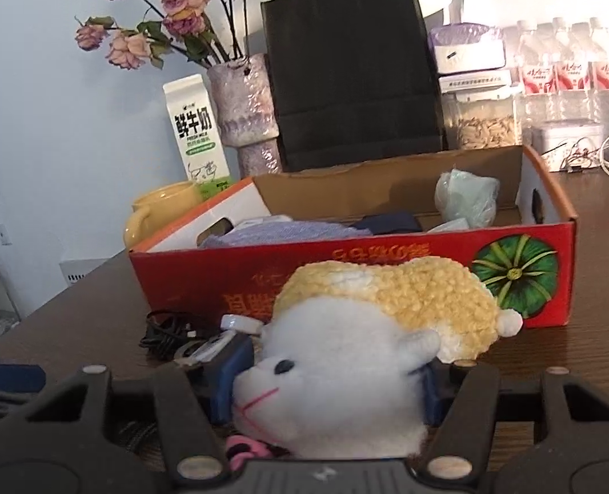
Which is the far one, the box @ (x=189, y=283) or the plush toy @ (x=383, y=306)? box
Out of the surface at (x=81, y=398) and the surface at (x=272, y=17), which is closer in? surface at (x=81, y=398)
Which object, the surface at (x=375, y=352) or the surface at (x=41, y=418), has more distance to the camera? surface at (x=375, y=352)
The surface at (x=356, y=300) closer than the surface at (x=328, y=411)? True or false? false
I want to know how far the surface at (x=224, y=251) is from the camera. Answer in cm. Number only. 28.9
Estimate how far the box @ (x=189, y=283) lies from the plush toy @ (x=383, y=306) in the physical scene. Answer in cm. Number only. 21.6
